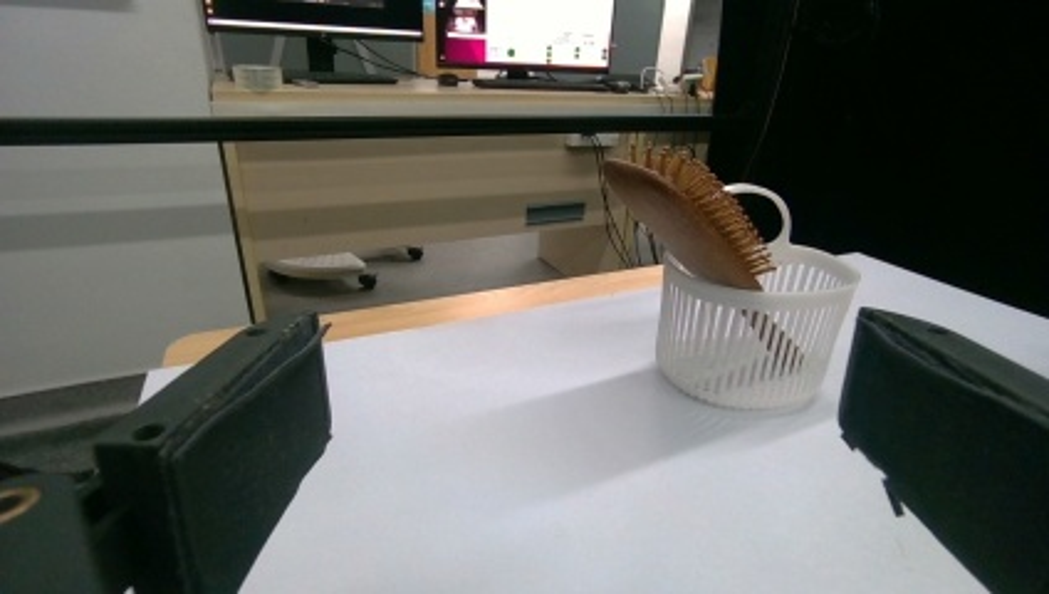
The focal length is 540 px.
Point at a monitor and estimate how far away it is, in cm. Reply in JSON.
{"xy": [525, 38], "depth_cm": 175.7}
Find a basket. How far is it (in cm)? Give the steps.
Location: (745, 340)
Endpoints: (666, 270), (836, 332)
Size in the image = √((836 − 666)² + (332 − 270)²) = 181 px
Real size ≈ 12.2 cm
Distance from the camera = focal length × real size ÷ size in the image = 540 × 12.2 ÷ 181 = 36.4 cm
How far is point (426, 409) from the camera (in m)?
0.368
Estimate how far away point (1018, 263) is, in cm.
119.4
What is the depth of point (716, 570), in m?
0.259
